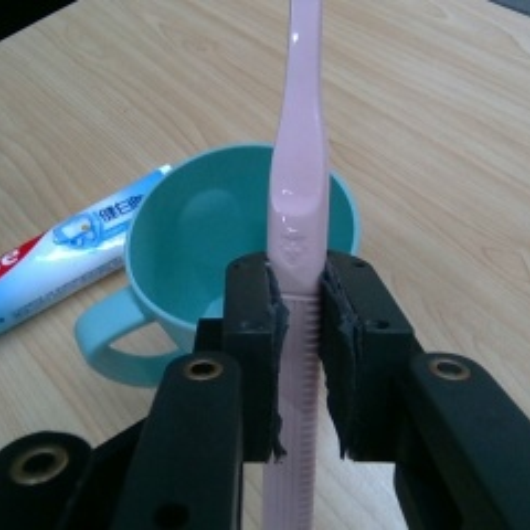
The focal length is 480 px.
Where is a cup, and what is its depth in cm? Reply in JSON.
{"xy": [199, 219], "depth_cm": 22.3}
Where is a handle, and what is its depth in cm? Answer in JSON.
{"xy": [115, 316], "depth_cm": 17.4}
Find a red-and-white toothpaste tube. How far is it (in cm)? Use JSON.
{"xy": [69, 257], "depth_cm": 27.6}
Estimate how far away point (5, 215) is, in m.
0.333
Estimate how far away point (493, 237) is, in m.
0.281
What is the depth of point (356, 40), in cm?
39.2
